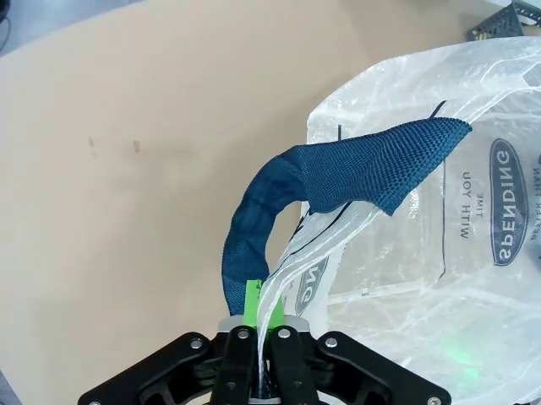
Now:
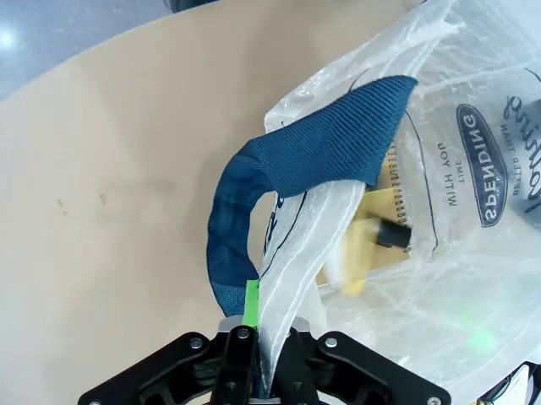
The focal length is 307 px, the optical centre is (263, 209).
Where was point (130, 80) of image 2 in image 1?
[186, 48]
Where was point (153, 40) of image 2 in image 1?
[215, 14]
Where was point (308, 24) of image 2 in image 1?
[367, 31]
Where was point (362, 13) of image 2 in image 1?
[420, 31]
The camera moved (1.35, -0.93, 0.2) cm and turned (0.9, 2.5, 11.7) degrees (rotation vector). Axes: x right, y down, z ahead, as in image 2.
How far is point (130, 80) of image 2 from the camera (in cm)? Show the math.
Same point in image 1: (186, 48)
Lens distortion: too large to triangulate
Estimated depth ~ 28.5 cm
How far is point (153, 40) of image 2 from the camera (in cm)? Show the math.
Same point in image 1: (215, 14)
Lens distortion: too large to triangulate
Estimated depth ~ 29.0 cm
